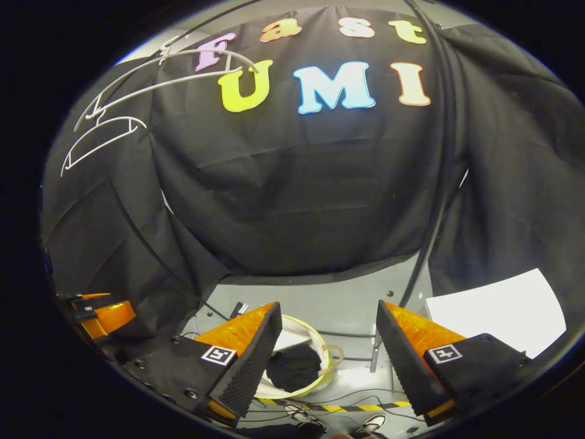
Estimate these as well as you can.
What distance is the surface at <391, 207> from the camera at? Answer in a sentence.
In camera coordinates, the surface at <391, 207> has a depth of 0.930 meters.
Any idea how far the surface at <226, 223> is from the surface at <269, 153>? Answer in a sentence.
The 3D distance between the surface at <226, 223> and the surface at <269, 153> comes to 0.522 meters.
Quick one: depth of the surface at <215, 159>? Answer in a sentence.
Measured from the camera, the surface at <215, 159> is 0.916 meters away.
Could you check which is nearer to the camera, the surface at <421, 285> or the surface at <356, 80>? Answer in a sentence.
Of the surface at <421, 285> and the surface at <356, 80>, the lower depth value goes to the surface at <356, 80>.
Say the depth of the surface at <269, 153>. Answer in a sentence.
From the lens, the surface at <269, 153> is about 0.869 meters away.
